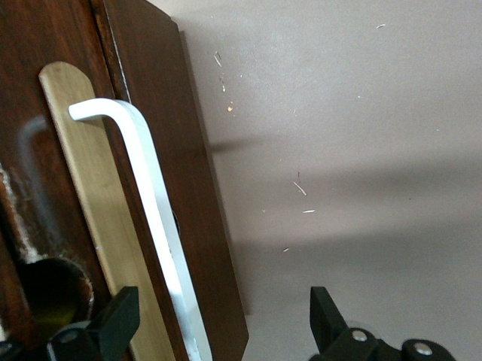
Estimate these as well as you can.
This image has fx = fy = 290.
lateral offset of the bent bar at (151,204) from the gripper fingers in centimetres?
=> It's 3.3 cm to the left.
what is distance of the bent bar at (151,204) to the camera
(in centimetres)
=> Somewhere near 13.8 cm.
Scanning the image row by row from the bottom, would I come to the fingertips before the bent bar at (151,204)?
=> Yes.
